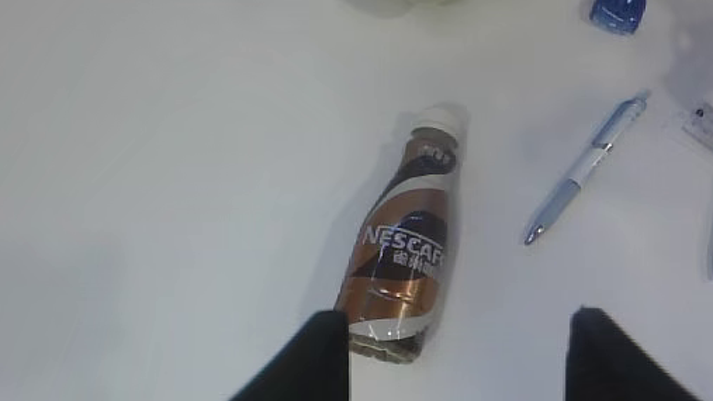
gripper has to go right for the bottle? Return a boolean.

False

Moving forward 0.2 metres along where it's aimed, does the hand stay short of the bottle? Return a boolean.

True

